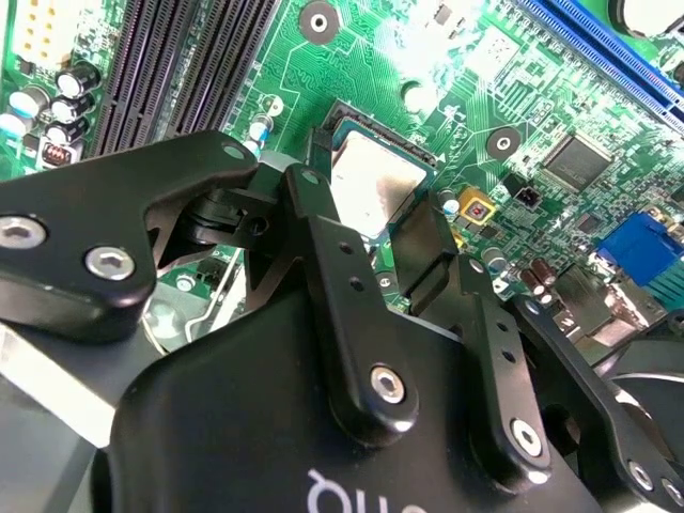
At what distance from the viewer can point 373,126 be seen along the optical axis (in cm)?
14.4

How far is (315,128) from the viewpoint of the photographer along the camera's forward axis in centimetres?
14.1

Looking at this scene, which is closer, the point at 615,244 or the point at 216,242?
the point at 216,242

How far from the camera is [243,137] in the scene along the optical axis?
148 millimetres

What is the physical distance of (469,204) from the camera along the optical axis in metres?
0.16

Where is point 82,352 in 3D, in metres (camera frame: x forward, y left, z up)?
(0.063, 0.039, -0.015)

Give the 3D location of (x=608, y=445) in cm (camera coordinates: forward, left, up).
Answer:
(9.2, -5.9, -4.2)

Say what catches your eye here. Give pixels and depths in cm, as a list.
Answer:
- cpu (369, 180): 15.0 cm

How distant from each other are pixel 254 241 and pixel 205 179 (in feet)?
0.08

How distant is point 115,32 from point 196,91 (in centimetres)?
2.8

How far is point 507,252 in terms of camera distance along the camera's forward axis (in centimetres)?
18.1

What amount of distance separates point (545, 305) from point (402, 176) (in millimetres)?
103

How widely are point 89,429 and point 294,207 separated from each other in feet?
0.20

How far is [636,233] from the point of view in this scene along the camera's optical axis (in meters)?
0.17

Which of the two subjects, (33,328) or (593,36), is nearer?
(33,328)

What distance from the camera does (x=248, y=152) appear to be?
0.367 ft

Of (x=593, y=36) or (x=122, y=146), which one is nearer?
(x=593, y=36)

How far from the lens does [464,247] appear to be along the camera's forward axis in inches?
7.00
